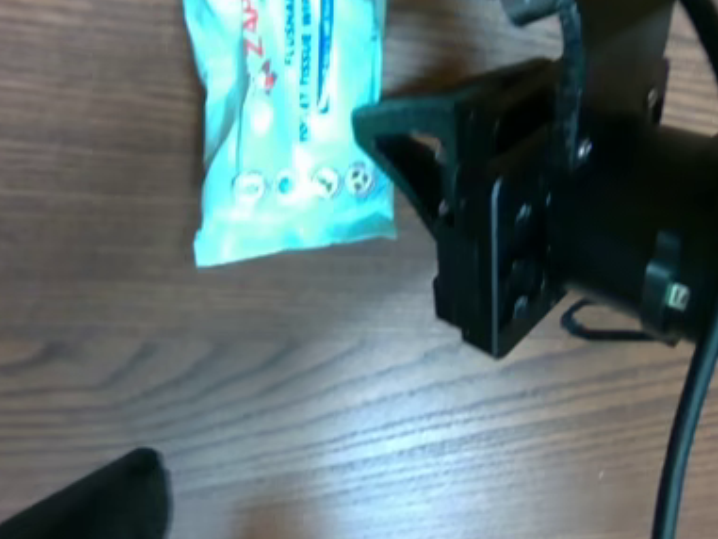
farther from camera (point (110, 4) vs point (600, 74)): point (110, 4)
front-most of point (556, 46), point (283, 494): point (556, 46)
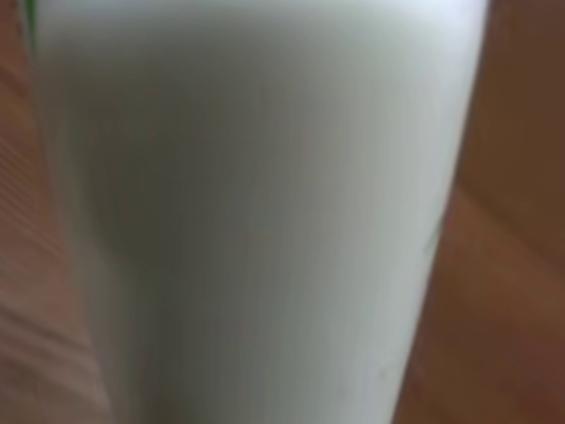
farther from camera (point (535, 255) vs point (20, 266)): point (535, 255)
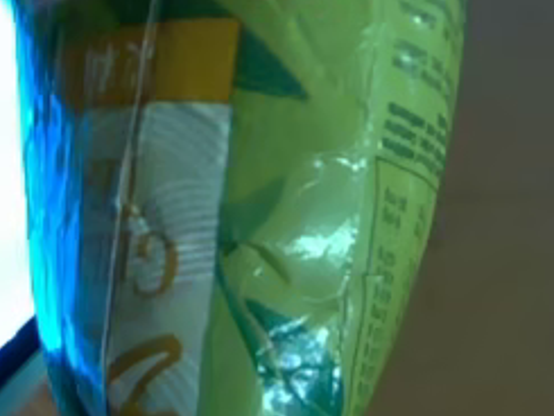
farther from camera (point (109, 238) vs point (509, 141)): point (509, 141)
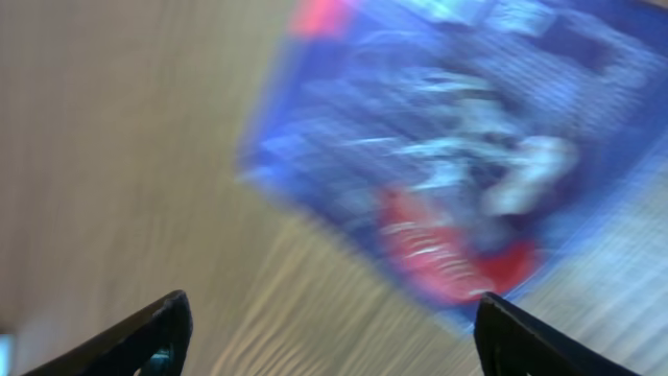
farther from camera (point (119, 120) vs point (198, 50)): point (119, 120)
